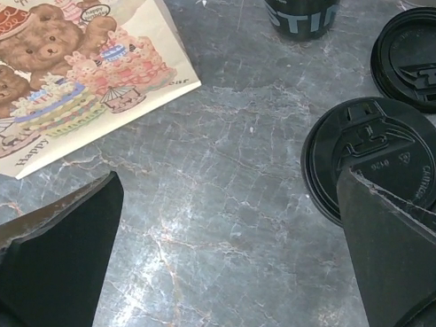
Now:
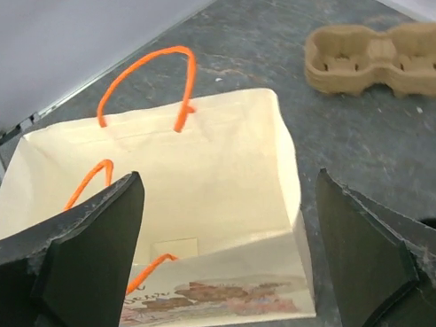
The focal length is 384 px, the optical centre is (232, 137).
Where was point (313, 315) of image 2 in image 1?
[196, 85]
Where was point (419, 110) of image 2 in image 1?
out of view
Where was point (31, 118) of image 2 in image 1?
out of view
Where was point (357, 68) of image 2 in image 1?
out of view
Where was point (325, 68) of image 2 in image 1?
out of view
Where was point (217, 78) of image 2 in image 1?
out of view
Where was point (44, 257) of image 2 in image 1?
on the gripper
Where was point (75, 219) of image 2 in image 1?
on the gripper
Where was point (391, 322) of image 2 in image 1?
on the gripper
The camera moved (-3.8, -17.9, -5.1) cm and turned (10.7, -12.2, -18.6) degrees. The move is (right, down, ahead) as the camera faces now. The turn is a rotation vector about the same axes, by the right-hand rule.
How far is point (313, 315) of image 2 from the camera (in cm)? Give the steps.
Match in image 1: (196, 85)
Lens distortion: small
Corrected for the turn = (196, 85) rotated by (-10.7, 12.2, 18.6) degrees = (284, 160)
Parallax in y = 160 − 315 = -155 px
Pixels from centre = 160 − 137 = 23 px
Depth = (focal length × move down − pixels from centre × move ahead) ÷ parallax = (384 × (-17.9) − 23 × (-5.1)) ÷ (-155) = (-6873.6 − (-117.3)) ÷ (-155) = -6756.3 ÷ (-155) = 43.6 cm
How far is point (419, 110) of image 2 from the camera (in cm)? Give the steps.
Match in image 1: out of view, so can't triangulate
Estimated depth ≈ 55.5 cm
